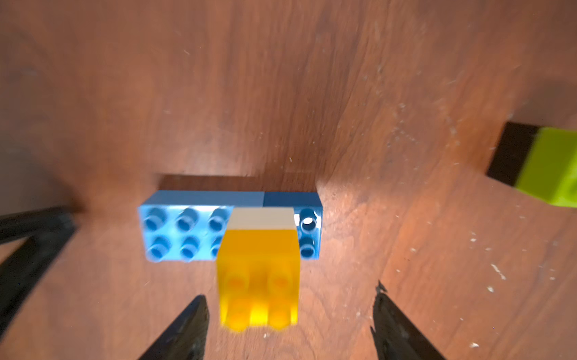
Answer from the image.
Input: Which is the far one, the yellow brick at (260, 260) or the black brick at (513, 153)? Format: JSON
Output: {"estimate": "black brick"}
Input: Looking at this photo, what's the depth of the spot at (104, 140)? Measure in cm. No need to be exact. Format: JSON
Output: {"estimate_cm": 12}
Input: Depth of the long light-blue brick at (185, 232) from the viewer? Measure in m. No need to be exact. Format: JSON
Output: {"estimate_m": 0.12}
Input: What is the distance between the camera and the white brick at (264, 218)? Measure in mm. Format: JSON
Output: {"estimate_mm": 111}
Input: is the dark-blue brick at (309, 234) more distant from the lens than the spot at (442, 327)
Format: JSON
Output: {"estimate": false}
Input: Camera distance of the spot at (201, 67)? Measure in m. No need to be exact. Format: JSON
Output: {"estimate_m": 0.11}
